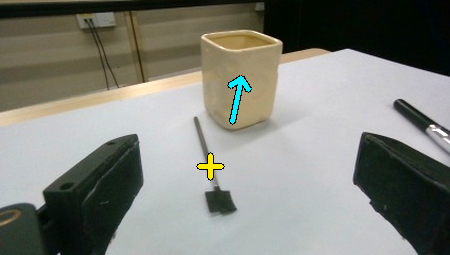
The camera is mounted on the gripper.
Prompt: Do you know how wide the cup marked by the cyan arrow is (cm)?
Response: 9.5 cm

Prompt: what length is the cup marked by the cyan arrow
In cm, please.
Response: 13.6 cm

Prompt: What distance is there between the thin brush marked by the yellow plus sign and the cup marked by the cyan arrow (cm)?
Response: 10.4 cm

